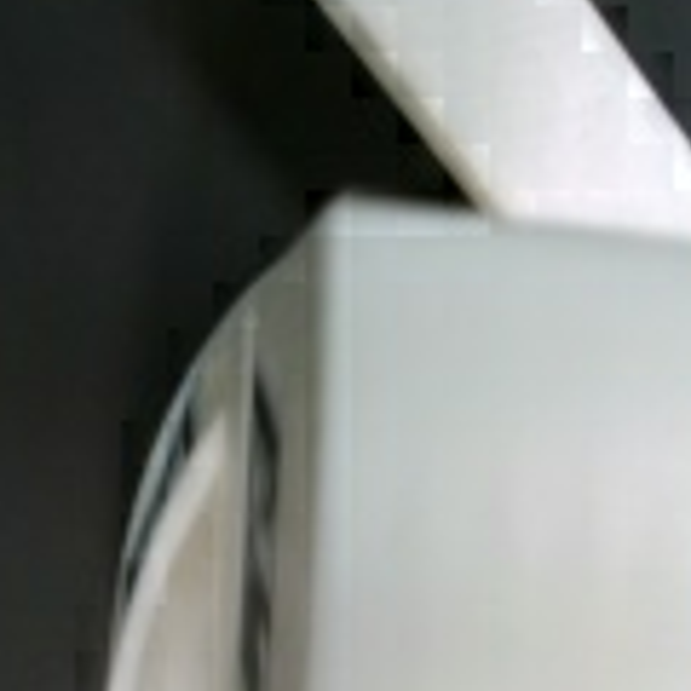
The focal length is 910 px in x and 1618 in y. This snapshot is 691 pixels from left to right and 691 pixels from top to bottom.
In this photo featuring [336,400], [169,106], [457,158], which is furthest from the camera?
[169,106]

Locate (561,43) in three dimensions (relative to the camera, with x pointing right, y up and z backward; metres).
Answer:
(0.031, 0.024, -0.131)

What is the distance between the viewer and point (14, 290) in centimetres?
15.2

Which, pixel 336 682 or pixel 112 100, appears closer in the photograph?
pixel 336 682

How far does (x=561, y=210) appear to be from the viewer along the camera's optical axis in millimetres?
135

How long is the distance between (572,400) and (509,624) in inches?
0.41

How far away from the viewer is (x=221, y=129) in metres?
0.155

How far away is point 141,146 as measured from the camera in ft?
0.502

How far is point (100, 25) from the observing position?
0.150 meters

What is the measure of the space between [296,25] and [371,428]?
0.319ft

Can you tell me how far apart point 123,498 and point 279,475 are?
85mm

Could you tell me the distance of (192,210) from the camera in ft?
0.511

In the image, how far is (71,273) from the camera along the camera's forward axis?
0.154m

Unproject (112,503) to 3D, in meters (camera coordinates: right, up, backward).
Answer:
(-0.041, -0.016, -0.159)

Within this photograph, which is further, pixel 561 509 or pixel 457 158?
pixel 457 158

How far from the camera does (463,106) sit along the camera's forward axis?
130mm
